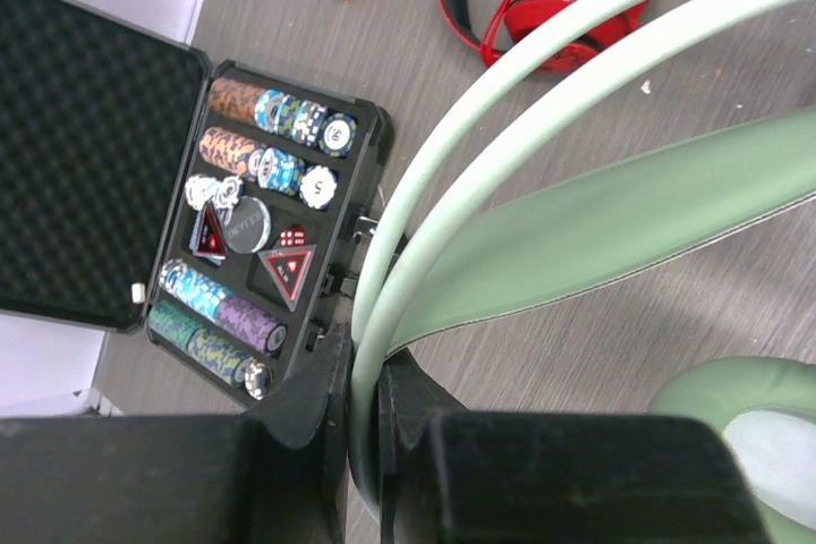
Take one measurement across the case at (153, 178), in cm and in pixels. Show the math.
True size ~ 33.1 cm
Opposite edges: (114, 331), (187, 47)
Size in the image = sqrt((187 - 114)**2 + (331 - 47)**2) = 293 px
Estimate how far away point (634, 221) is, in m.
0.110
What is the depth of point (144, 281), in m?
0.576
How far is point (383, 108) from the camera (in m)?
0.486
